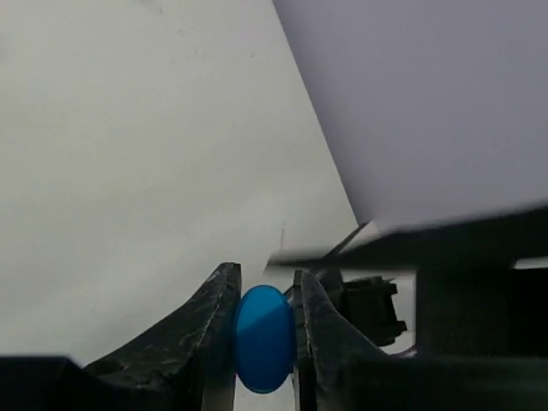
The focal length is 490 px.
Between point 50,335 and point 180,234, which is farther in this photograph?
point 180,234

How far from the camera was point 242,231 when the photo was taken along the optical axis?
2.098 feet

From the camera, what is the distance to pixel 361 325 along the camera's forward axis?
61.1cm

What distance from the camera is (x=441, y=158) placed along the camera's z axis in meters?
0.83

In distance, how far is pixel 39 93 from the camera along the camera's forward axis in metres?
0.46

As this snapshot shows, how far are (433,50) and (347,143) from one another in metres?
0.22

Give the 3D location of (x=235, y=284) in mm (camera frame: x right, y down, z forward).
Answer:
(-10, 20, 125)

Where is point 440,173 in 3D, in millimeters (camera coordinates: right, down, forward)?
(286, -56, 838)

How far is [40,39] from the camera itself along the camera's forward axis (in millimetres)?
479

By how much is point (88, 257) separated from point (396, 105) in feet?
1.92

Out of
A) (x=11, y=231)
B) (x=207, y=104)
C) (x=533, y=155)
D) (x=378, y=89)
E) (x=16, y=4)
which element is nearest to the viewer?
(x=11, y=231)

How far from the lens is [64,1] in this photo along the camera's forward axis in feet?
1.68

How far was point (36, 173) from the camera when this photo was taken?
440 mm

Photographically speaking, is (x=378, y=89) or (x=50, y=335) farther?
(x=378, y=89)

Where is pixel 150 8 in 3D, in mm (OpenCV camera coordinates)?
(-151, -242, 613)

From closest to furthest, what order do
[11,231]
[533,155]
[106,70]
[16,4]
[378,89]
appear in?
[11,231] < [16,4] < [106,70] < [533,155] < [378,89]

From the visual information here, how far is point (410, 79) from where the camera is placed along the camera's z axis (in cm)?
81.6

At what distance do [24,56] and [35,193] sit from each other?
131 millimetres

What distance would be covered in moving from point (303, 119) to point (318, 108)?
90 millimetres

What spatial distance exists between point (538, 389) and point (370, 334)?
0.60 metres

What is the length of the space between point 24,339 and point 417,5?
0.71m

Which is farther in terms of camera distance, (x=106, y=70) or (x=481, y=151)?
(x=481, y=151)

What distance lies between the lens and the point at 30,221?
42.3 cm
